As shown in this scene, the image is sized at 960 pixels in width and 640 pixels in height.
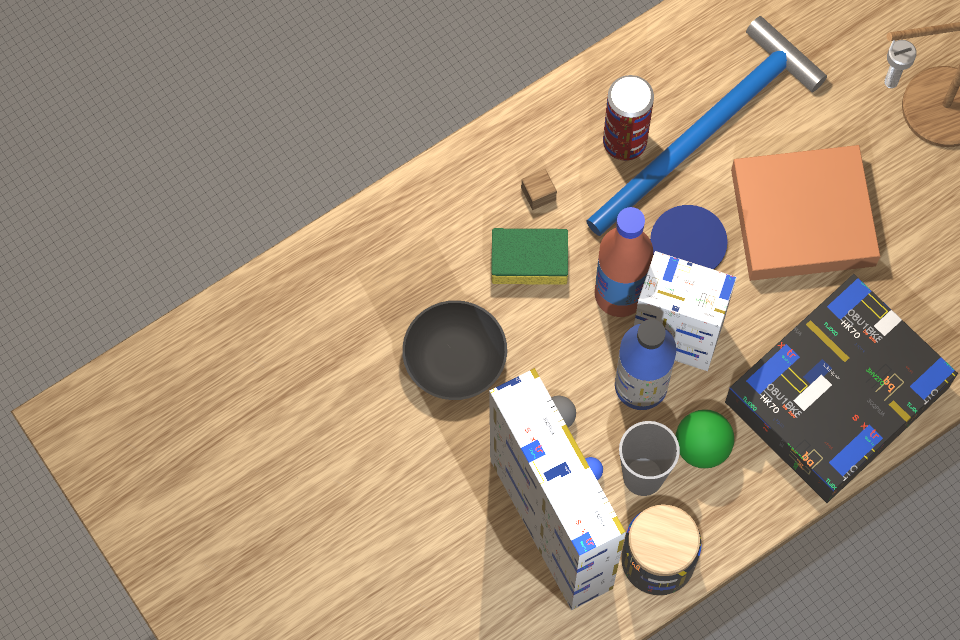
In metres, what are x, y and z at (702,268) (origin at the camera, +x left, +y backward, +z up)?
(-0.244, -2.469, 0.057)

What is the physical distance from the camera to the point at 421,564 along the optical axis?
2.528m

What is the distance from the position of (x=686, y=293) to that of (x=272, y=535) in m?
0.541

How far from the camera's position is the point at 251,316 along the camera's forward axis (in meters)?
2.626

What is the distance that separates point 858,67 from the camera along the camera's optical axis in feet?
8.936

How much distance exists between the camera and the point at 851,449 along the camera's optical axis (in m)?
2.505

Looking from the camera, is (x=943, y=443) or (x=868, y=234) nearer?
(x=868, y=234)

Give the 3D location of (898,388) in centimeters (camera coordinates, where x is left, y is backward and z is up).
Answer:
(-47.0, -252.8, -7.7)

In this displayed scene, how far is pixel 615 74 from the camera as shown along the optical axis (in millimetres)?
2723

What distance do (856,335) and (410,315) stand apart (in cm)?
51.4

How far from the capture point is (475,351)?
8.547ft

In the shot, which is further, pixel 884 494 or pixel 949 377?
pixel 884 494

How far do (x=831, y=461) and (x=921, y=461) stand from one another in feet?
3.336

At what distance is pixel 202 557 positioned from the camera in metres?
2.532

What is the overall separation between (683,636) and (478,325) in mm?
960

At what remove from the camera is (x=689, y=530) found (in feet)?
7.983
